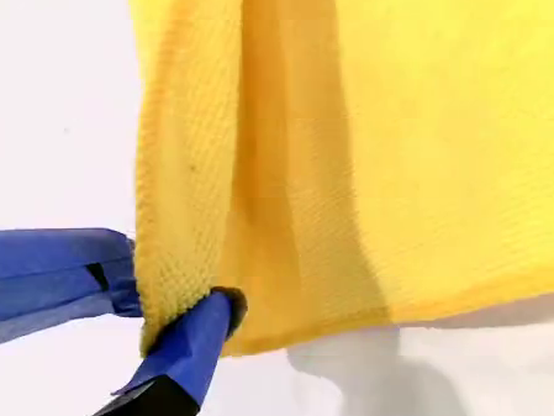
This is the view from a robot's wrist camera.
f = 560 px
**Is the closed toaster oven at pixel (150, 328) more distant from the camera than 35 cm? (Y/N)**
I can't see the closed toaster oven here.

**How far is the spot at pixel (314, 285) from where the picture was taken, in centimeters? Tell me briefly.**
It's 18.1 cm away.

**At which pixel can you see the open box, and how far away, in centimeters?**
I can't find the open box in this picture.

